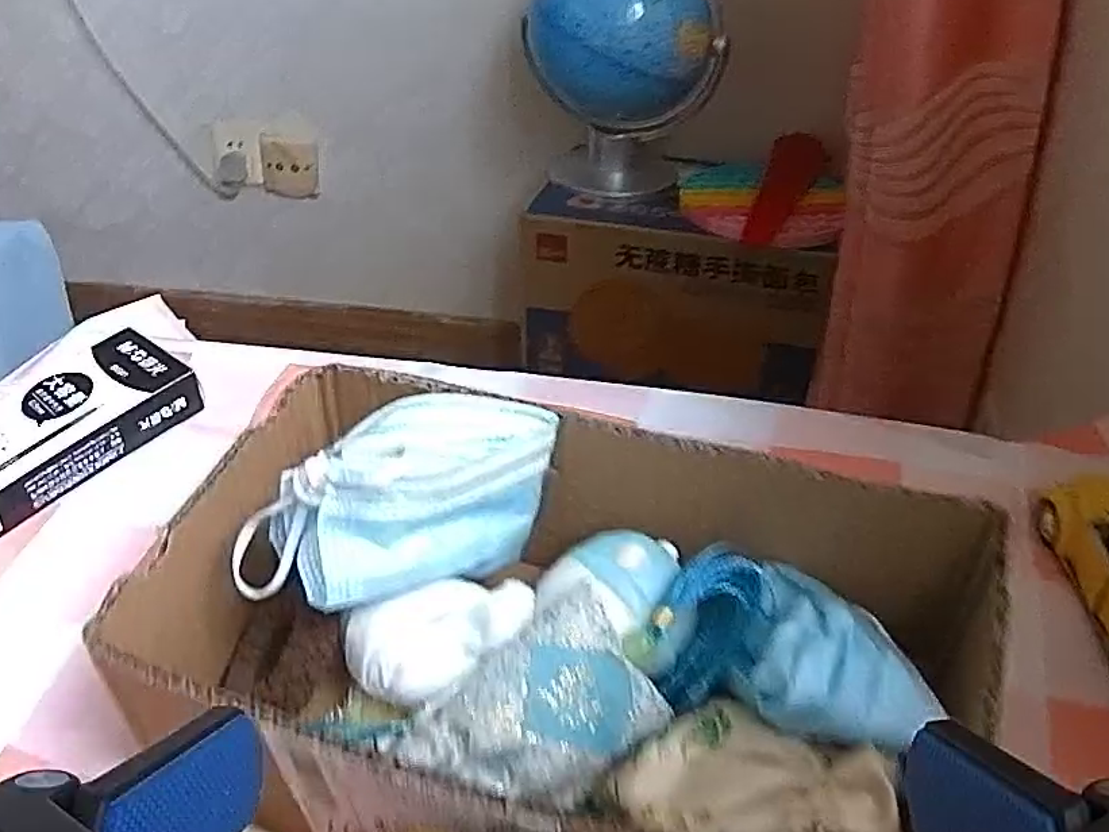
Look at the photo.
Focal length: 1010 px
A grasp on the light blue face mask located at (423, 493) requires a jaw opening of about 5.2 centimeters.
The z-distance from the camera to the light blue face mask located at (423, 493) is 27.3 centimeters.
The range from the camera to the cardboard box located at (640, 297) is 104.4 centimeters.
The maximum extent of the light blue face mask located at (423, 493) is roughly 9.7 centimeters.
